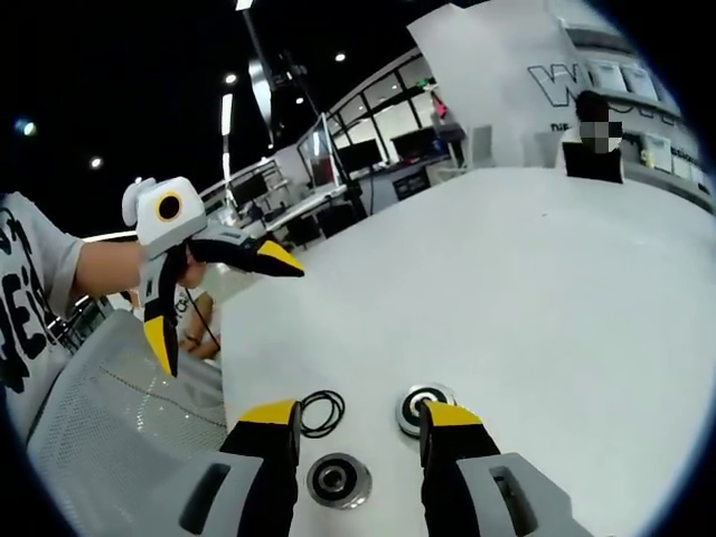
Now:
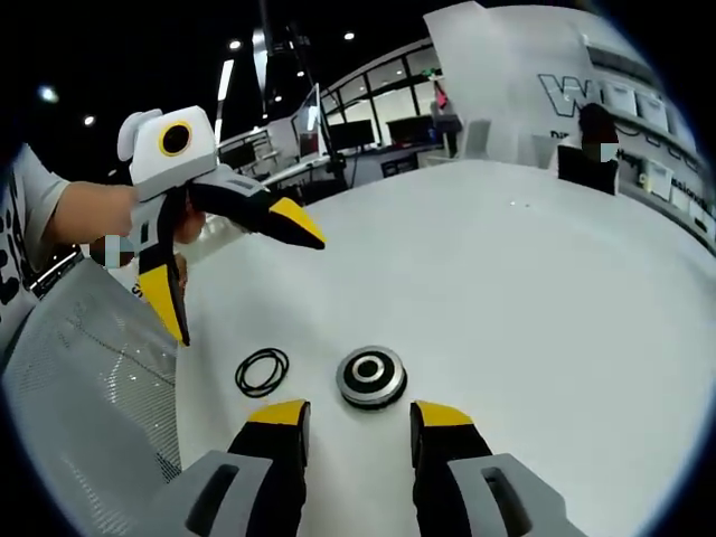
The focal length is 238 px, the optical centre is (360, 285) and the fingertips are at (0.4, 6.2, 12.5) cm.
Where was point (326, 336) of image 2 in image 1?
[359, 368]
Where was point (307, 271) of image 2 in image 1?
[334, 302]
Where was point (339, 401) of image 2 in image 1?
[398, 434]
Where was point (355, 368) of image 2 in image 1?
[412, 404]
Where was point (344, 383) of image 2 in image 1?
[402, 417]
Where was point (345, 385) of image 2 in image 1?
[403, 419]
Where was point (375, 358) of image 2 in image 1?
[427, 393]
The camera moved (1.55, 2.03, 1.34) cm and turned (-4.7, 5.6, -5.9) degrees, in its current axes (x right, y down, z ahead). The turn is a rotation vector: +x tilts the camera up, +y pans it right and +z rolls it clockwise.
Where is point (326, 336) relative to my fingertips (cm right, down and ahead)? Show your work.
Same point in image 1: (359, 368)
Lens distortion: too large to triangulate
Depth by eye ≈ 19.8 cm
Right of the camera = (x - centre x) * depth / focal length = (326 - 360) * 19.8 / 238 = -2.8 cm
Down from the camera = (y - centre y) * depth / focal length = (336 - 285) * 19.8 / 238 = 4.2 cm
Offset = (right, down, depth) - fingertips = (-2.8, 4.2, 19.8) - (0.4, 6.2, 12.5) = (-3.2, -2.0, 7.3) cm
Between the fingers? no
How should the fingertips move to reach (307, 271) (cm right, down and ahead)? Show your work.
Same point in image 1: (334, 302)
Lens distortion: small
With the camera's turn undone = (334, 302) rotated by (4.7, -5.6, 5.9) degrees = (310, 279)
Parallax in y = 279 - 271 = 8 px, too small to triangulate
Depth by eye ≈ 29.7 cm
Right of the camera ≈ -6.8 cm
Down from the camera ≈ -1.9 cm
Offset = (right, down, depth) - fingertips = (-6.8, -1.9, 29.7) - (0.4, 6.2, 12.5) = (-7.2, -8.1, 17.2) cm
Between the fingers? no
